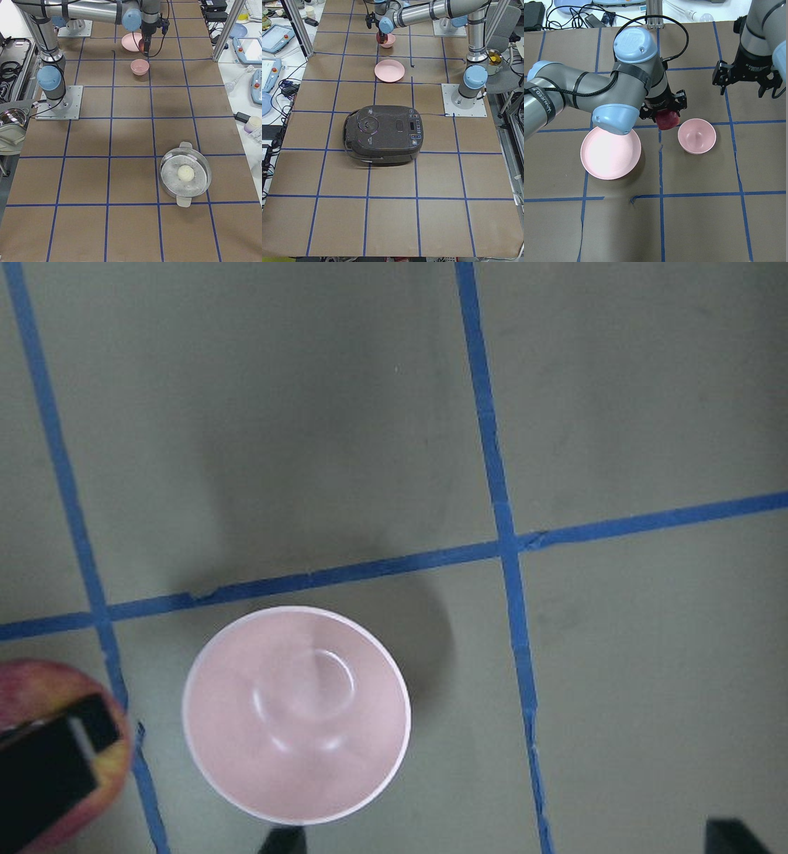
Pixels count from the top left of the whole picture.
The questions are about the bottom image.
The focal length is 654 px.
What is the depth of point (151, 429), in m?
0.37
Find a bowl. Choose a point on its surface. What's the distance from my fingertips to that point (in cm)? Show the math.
Where the fingertips would meet: pixel (501, 838), depth ≈ 16.0 cm
Bowl: pixel (297, 716), depth ≈ 40.4 cm
Ahead = object depth − fingertip depth = 40.4 − 16.0 = 24.4 cm
Right of the fingertips ≈ -10.8 cm
Down from the fingertips ≈ 1.3 cm
Distance = √(ahead² + right² + down²) = √(24.4² + (-10.8)² + 1.3²) = 26.7 cm
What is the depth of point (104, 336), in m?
0.36
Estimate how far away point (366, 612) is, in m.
0.39
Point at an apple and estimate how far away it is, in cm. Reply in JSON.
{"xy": [56, 686], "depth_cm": 26.5}
